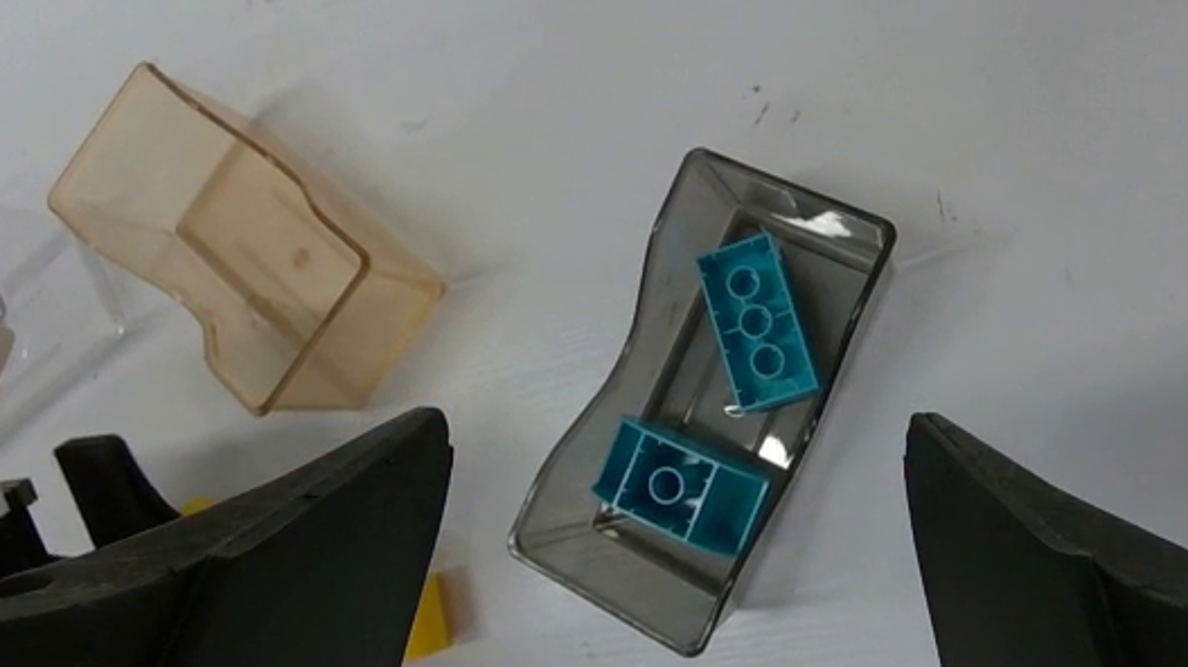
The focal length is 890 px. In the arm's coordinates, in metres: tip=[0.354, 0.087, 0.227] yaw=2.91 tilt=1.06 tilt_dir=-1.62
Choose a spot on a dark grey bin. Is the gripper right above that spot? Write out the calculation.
Dark grey bin: at (614, 393)
Where the gripper would land: (854, 449)
Gap right in the image ≈ -0.085 m
Gap up in the image ≈ 0.020 m
Image right, in the arm's axes = (cos(yaw), sin(yaw)) = (cos(2.91), sin(2.91)) = (-0.973, 0.230)
Image up, in the arm's axes = (-sin(yaw), cos(yaw)) = (-0.230, -0.973)
Move = gap right × image right + gap up × image up = -0.085 × (-0.973, 0.230) + 0.020 × (-0.230, -0.973) = (0.078, -0.039) m
New position = tip + move = (0.354, 0.087) + (0.078, -0.039) = (0.432, 0.048) m
Distance to move = √(0.078² + (-0.039)²) = 0.087 m
Lined up (within 0.02 m)? 0.087 ≥ 0.02, so no
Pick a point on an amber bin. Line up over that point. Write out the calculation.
Amber bin: at (249, 269)
Where the gripper would land: (854, 449)
Gap right in the image ≈ -0.295 m
Gap up in the image ≈ 0.087 m
Image right, in the arm's axes = (cos(yaw), sin(yaw)) = (cos(2.91), sin(2.91)) = (-0.973, 0.230)
Image up, in the arm's axes = (-sin(yaw), cos(yaw)) = (-0.230, -0.973)
Move = gap right × image right + gap up × image up = -0.295 × (-0.973, 0.230) + 0.087 × (-0.230, -0.973) = (0.267, -0.153) m
New position = tip + move = (0.354, 0.087) + (0.267, -0.153) = (0.621, -0.066) m
Distance to move = √(0.267² + (-0.153)²) = 0.308 m
Already lined up (within 0.02 m)? 0.308 ≥ 0.02, so no
